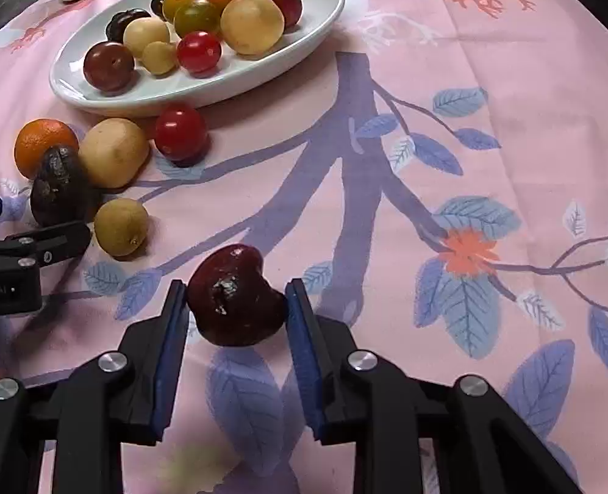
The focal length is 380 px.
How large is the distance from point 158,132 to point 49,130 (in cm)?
7.5

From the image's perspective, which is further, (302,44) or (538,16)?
(538,16)

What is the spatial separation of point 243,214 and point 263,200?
1.2cm

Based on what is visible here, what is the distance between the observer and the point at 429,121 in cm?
20.1

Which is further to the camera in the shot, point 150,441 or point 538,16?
point 538,16

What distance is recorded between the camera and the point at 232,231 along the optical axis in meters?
0.18

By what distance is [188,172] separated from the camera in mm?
200

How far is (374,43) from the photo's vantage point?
0.819 feet

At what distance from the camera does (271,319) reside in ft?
0.38

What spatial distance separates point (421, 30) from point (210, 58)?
169 mm

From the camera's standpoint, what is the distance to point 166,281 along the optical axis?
0.535 ft

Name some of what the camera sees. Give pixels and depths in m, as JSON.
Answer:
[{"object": "dark red fruit", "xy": [235, 304], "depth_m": 0.111}]

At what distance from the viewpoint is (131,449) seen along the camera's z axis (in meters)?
0.12

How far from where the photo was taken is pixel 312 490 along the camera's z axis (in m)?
0.11

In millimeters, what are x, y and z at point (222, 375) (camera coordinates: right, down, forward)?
(-30, 51, 138)

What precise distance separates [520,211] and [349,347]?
0.405ft

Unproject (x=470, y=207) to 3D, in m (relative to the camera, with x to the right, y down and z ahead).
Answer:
(0.080, -0.016, 0.166)

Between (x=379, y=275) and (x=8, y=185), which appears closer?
(x=379, y=275)
